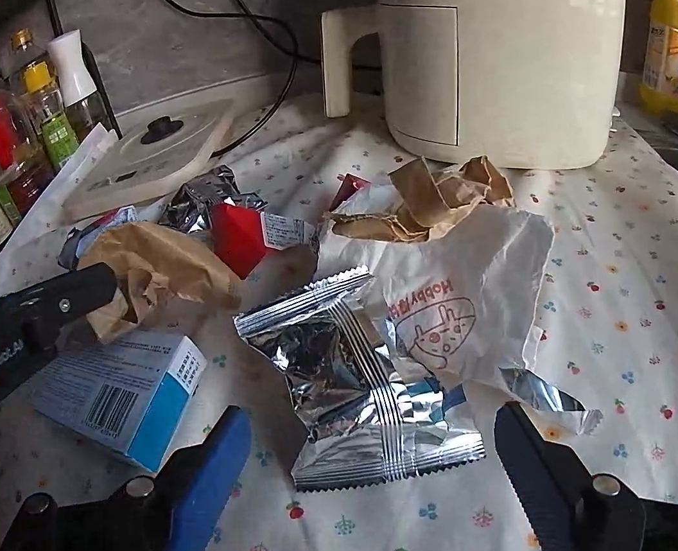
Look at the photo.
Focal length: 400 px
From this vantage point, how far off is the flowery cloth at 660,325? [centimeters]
about 17 centimeters
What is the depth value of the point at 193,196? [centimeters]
about 28 centimeters
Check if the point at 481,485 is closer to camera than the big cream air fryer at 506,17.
yes
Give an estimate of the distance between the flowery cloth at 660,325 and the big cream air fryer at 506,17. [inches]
about 9 inches
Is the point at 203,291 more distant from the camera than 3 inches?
yes
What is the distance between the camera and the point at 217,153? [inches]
about 15 inches
